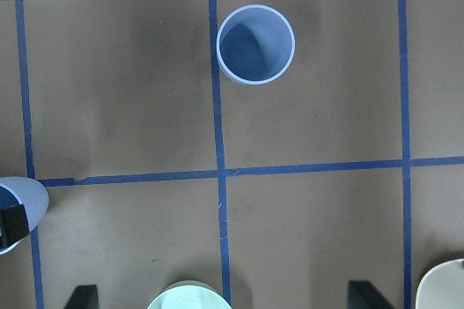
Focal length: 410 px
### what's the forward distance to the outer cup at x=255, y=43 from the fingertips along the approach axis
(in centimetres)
Approx. 36.7 cm.

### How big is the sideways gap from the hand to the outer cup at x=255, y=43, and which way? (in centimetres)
6.8 cm right.

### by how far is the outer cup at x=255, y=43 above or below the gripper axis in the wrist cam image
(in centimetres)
14.3 cm up.

